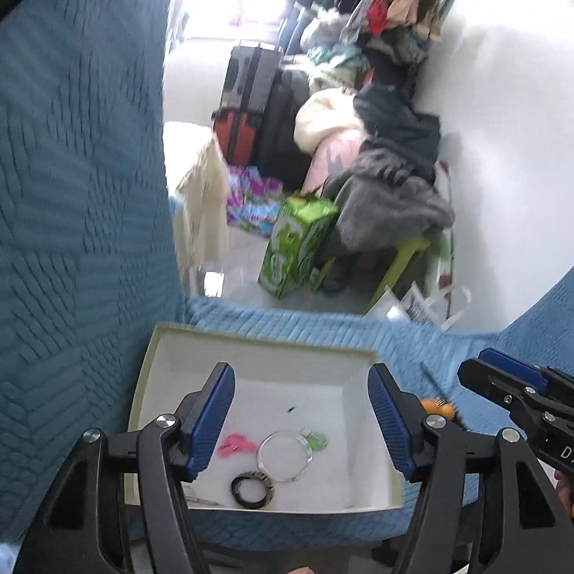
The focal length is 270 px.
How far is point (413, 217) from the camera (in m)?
0.673
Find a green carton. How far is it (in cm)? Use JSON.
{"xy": [302, 226], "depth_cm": 78.6}
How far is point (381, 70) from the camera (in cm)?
100.2
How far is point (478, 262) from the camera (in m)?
0.772
